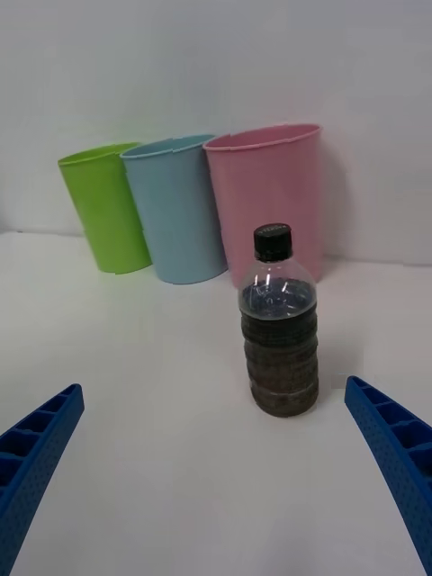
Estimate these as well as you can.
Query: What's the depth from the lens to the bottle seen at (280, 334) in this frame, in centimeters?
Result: 29.2
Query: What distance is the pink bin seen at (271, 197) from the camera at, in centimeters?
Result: 45.6
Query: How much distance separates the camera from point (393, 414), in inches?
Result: 4.7
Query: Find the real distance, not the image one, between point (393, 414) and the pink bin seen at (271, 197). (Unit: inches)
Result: 14.7
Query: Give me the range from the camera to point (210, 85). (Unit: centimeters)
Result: 57.5
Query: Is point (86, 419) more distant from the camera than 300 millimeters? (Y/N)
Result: Y
